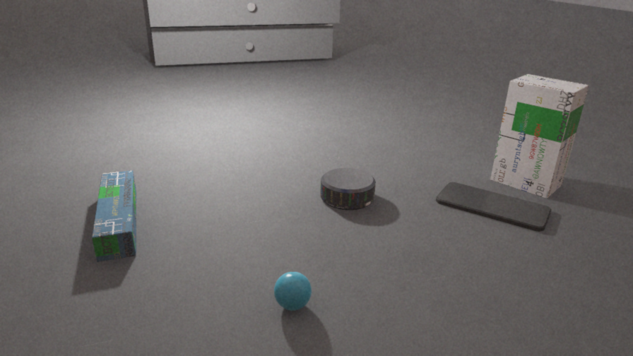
Q: Give the depth of the phone seen at (x=495, y=205) relative to the camera. Answer in cm. Return JSON.
A: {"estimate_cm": 72.0}
Q: Which is farther away in this picture, pixel (x=442, y=107) or the ball seen at (x=292, y=291)? Return JSON.
A: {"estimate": "pixel (x=442, y=107)"}
Q: Pixel (x=549, y=230) — depth (cm)? Return JSON.
A: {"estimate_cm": 67.4}
Q: How far are the box seen at (x=116, y=217) and the phone seen at (x=495, y=205) from each other (cm)? Return JSON.
A: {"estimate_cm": 54.0}
Q: Roughly how far is the ball seen at (x=292, y=291) from the can seen at (x=347, y=188) in the actual scene (cm)? Return JSON.
A: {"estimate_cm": 24.3}
